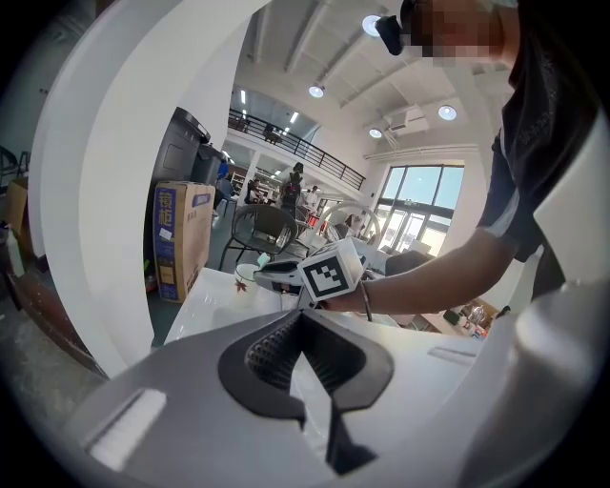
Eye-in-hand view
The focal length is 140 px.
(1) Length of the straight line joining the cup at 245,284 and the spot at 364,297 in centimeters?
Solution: From the cup at 245,284 to the spot at 364,297 it is 24.7 cm.
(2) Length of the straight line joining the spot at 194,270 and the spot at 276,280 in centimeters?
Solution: From the spot at 194,270 to the spot at 276,280 it is 94.0 cm.
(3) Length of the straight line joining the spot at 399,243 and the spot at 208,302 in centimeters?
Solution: From the spot at 399,243 to the spot at 208,302 it is 618.8 cm.
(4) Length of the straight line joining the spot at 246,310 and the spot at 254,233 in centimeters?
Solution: From the spot at 246,310 to the spot at 254,233 it is 111.1 cm.
